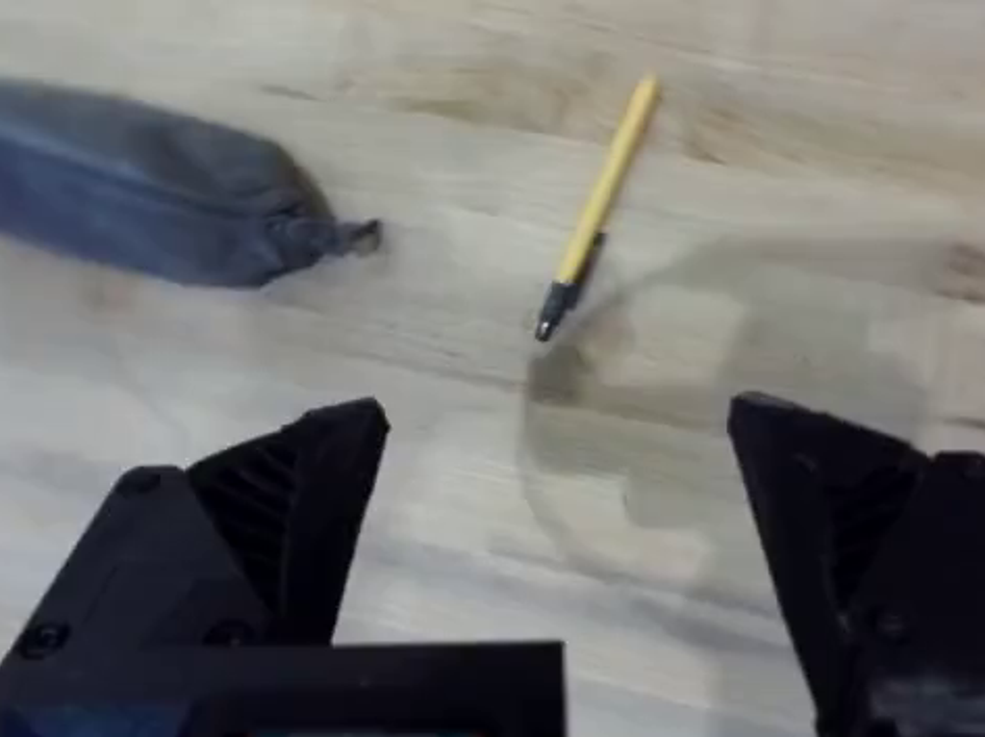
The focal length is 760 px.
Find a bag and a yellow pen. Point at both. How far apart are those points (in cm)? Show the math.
Bag: pixel (107, 178), depth ≈ 34.2 cm
Yellow pen: pixel (598, 207), depth ≈ 38.7 cm
Gap in the image plane ≈ 22.4 cm
Depth gap = 38.7 - 34.2 = 4.5 cm
Distance = √(gap in the image plane² + depth gap²) = √(22.4² + 4.5²) = 22.8 cm
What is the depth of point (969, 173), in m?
0.371
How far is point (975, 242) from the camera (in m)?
0.373
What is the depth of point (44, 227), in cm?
37.5
